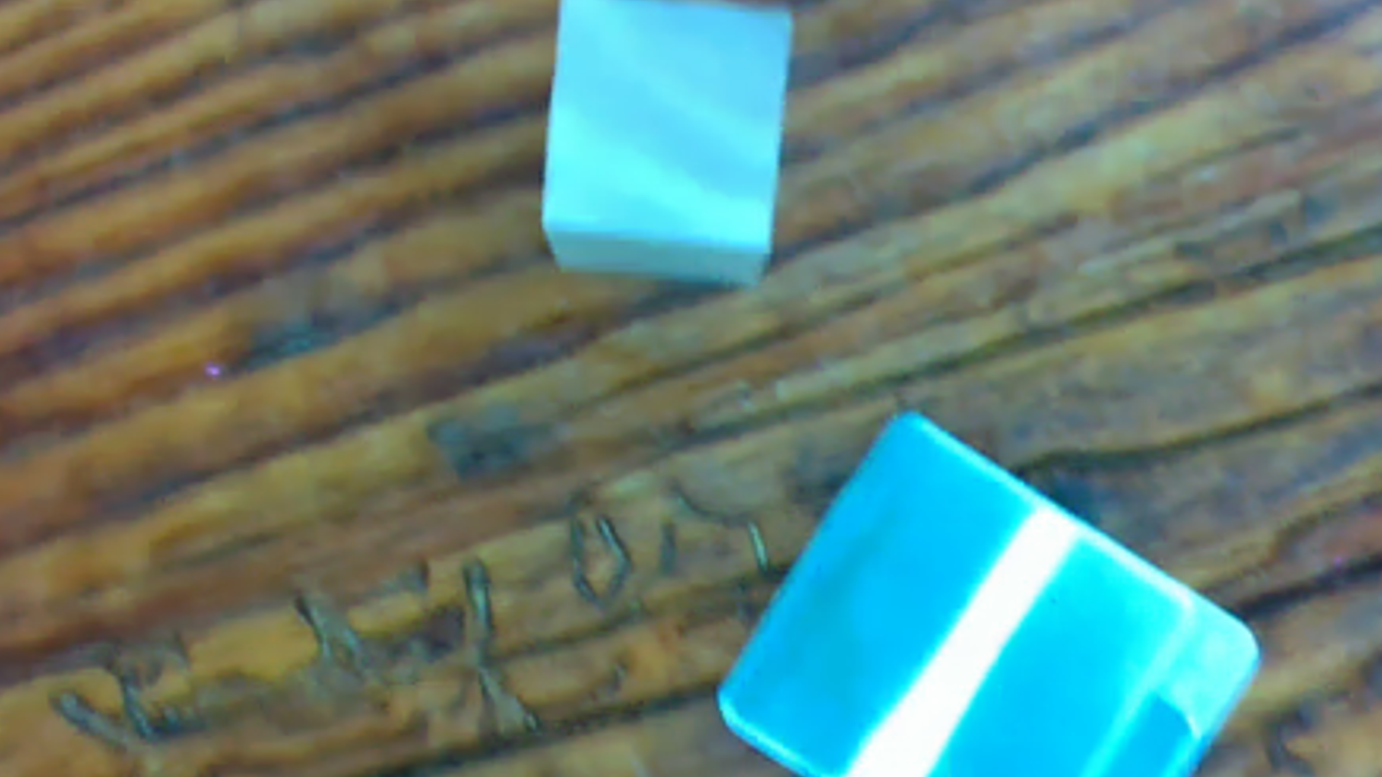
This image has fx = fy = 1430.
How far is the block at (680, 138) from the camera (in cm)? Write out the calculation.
Real size: about 5.9 cm
Edges: (548, 126), (779, 147)
Size in the image = sqrt((779 - 548)^2 + (147 - 126)^2) = 232 px
Distance = focal length * real size / size in the image = 1430 * 5.9 / 232 = 36.4 cm
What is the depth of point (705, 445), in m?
0.42
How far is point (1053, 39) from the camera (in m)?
0.42
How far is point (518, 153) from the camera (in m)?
0.42
